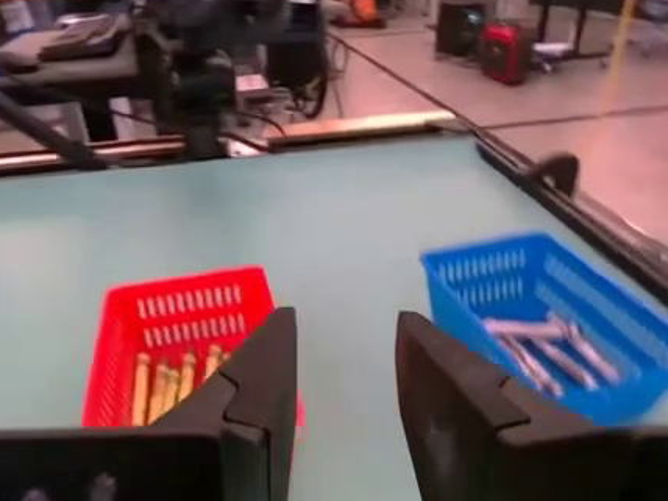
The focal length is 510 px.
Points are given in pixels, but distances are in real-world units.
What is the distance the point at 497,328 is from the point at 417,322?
12.35 inches

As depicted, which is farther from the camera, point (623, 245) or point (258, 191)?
point (258, 191)

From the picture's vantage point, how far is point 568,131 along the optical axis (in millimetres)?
3060

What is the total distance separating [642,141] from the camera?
2907 millimetres

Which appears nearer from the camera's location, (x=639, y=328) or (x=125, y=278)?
(x=639, y=328)

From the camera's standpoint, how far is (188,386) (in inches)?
13.74

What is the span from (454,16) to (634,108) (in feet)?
4.754

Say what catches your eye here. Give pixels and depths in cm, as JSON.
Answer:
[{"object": "red basket", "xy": [177, 344], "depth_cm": 37.2}, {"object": "blue basket", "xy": [556, 326], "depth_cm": 39.8}]

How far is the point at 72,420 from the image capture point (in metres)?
0.324

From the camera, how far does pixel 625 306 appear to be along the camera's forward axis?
349 mm

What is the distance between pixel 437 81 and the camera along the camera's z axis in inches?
149.51

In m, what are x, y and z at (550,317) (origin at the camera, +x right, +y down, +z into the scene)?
(0.169, 0.053, 0.412)

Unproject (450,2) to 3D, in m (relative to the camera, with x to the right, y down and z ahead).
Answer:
(0.878, -1.892, 3.914)

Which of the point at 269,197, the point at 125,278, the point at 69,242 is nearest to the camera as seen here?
the point at 125,278

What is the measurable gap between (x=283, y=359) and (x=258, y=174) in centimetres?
60.8

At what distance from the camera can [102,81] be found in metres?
0.975

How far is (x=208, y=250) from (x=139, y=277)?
0.073 meters

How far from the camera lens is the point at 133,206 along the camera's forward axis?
1.944ft
